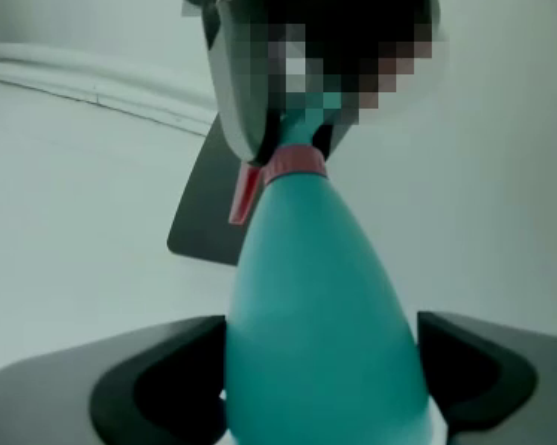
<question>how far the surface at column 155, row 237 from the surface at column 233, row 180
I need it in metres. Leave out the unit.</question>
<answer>0.310</answer>
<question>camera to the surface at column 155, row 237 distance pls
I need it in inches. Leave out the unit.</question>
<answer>23.9</answer>
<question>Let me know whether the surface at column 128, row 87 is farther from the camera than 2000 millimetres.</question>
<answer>No</answer>
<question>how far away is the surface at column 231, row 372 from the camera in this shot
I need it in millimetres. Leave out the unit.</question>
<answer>81</answer>
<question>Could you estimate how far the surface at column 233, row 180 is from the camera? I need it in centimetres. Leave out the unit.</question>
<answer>47.4</answer>
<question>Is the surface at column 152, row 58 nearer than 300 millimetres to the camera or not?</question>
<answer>No</answer>
